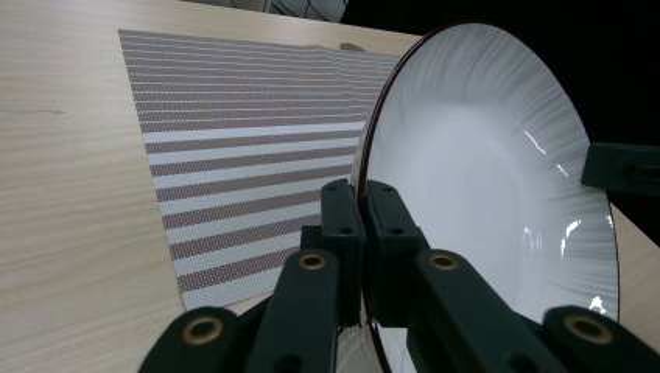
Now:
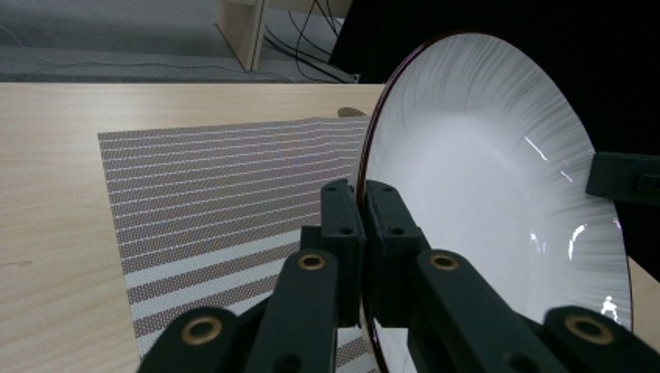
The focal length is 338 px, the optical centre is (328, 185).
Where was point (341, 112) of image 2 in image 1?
[343, 46]
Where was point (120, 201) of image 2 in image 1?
[139, 81]
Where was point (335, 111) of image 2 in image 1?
[337, 44]
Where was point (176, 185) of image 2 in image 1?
[188, 77]
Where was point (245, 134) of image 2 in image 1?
[251, 49]
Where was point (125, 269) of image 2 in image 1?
[143, 129]
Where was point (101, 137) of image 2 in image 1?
[122, 34]
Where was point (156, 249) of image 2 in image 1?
[170, 120]
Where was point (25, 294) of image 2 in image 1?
[60, 133]
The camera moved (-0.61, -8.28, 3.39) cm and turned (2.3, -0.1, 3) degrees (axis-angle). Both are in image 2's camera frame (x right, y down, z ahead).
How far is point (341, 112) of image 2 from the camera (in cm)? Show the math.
Same point in image 1: (343, 46)
Lens distortion: small
With the camera's turn undone = (343, 46) rotated by (-2.3, 0.1, -3) degrees = (337, 61)
Disparity in y = 61 - 112 = -51 px
Pixels from centre = 61 - 185 = -124 px
Depth = (focal length * move down - pixels from centre * move ahead) / disparity = (338 * (-8.28) - (-124) * 3.39) / (-51) = (-2798.64 - (-420.36)) / (-51) = -2378.28 / (-51) = 46.6 cm
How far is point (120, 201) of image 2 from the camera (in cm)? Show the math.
Same point in image 1: (139, 81)
Lens distortion: small
With the camera's turn undone = (139, 81) rotated by (-2.3, 0.1, -3) degrees = (137, 106)
Disparity in y = 106 - 201 = -95 px
Pixels from centre = 106 - 185 = -79 px
Depth = (focal length * move down - pixels from centre * move ahead) / disparity = (338 * (-8.28) - (-79) * 3.39) / (-95) = (-2798.64 - (-267.81)) / (-95) = -2530.83 / (-95) = 26.6 cm
